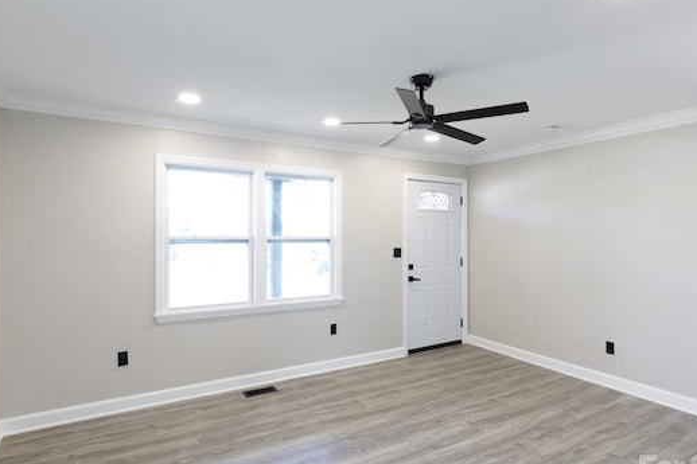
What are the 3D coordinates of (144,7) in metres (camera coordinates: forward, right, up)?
(1.93, -0.93, 1.02)

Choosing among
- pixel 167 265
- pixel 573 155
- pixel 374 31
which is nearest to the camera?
pixel 374 31

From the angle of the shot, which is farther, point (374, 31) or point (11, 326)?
point (11, 326)

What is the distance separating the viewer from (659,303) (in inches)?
141

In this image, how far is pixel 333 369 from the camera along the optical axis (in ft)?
14.3

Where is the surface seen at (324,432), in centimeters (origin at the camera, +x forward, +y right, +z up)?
(300, -17, -148)

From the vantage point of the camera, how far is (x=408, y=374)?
13.9 feet

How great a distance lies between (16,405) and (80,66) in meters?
2.47

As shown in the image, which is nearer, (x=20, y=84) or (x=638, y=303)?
(x=20, y=84)

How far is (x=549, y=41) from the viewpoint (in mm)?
2245

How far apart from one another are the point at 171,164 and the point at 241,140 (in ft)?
2.21

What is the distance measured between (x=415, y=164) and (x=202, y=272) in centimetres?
273

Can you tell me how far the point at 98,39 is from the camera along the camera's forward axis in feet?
7.34

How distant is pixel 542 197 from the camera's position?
4.59 m

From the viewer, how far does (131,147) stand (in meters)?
3.49

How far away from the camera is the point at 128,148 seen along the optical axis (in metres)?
3.48

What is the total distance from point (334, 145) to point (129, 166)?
6.45 ft

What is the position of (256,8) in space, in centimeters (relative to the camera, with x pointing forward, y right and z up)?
(195, -42, 102)

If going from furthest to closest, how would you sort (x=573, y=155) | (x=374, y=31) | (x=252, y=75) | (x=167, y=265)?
(x=573, y=155) > (x=167, y=265) > (x=252, y=75) > (x=374, y=31)

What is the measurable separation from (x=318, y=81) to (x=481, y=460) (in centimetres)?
271

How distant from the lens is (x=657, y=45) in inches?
89.5

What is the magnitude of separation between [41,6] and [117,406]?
2869 millimetres

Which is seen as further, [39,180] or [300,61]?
[39,180]
